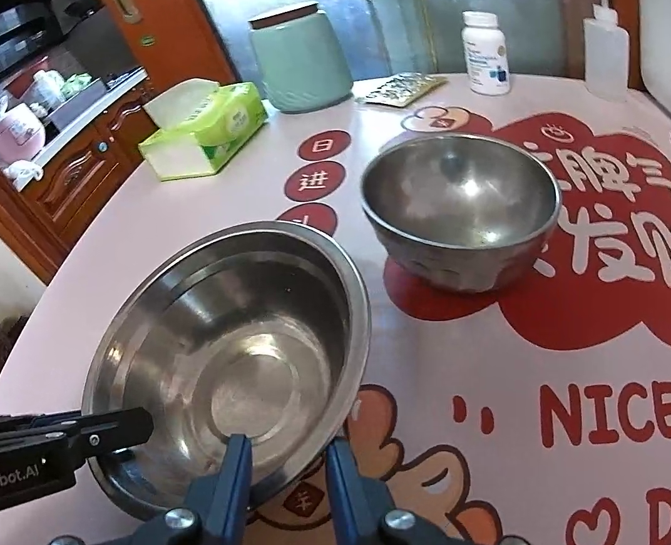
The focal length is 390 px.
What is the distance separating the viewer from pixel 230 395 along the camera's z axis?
0.19 meters

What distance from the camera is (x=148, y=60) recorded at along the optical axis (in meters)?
0.53

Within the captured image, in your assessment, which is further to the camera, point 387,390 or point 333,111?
point 333,111

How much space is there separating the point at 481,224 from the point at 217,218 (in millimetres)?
224

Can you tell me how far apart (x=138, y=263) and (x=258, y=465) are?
0.24 m

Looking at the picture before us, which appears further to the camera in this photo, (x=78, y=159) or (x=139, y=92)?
(x=139, y=92)

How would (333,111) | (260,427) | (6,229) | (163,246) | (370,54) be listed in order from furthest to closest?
(6,229) → (370,54) → (333,111) → (163,246) → (260,427)

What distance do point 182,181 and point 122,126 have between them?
1.27 m

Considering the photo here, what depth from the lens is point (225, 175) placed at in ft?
1.27

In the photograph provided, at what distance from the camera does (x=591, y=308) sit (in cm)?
18.7

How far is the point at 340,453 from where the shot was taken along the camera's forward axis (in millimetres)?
104

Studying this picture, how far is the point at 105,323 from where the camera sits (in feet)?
0.90

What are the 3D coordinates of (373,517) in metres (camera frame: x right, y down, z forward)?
(0.011, 0.057, 0.077)

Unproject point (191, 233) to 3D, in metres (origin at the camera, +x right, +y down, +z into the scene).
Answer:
(-0.127, -0.038, 0.326)

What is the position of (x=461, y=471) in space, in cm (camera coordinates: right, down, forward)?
(5.9, 8.4, 14.6)

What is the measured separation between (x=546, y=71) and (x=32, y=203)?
1.32 metres

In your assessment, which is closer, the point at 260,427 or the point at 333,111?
the point at 260,427

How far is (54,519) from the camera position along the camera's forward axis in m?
0.16

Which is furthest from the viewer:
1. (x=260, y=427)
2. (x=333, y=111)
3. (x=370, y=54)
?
(x=370, y=54)

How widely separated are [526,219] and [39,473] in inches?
9.68

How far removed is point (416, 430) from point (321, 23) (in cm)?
44.2

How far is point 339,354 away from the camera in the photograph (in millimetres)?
169

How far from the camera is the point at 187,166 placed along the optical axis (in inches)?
15.54
